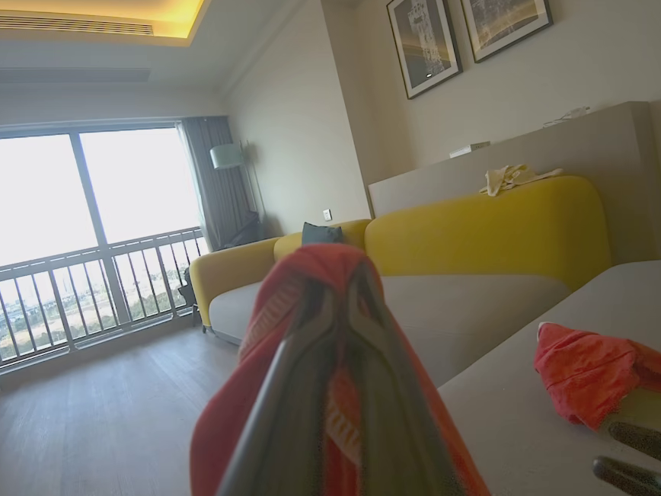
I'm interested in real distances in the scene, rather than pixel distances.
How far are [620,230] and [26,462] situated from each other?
249.0 centimetres

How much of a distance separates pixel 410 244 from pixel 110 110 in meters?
2.779

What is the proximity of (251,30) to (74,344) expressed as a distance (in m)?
2.784

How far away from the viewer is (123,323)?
10.542 ft

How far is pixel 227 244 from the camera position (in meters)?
3.461

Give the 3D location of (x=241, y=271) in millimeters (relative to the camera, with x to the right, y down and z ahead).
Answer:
(-653, 170, 2784)

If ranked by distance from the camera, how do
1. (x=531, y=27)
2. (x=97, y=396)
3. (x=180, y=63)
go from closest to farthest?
(x=531, y=27) → (x=97, y=396) → (x=180, y=63)

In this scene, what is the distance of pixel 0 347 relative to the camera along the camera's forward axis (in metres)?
2.777

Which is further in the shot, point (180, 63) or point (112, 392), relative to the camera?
point (180, 63)

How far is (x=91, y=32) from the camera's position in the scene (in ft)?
7.745

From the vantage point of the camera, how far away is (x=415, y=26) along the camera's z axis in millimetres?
1991

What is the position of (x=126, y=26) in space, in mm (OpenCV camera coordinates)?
(-1385, -1505, 2473)

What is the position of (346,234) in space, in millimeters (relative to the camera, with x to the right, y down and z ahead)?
(90, -77, 2066)

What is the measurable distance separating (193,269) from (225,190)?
1.036m

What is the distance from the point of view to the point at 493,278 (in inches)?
50.89

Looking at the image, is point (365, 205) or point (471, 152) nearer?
point (471, 152)

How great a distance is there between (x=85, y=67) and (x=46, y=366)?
224.8 cm

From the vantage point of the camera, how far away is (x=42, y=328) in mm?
2917

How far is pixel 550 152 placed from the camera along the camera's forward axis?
1364 millimetres

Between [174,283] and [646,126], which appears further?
[174,283]

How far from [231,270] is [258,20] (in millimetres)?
1825

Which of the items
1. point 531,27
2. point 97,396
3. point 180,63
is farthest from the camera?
point 180,63

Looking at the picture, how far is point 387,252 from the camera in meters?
1.895
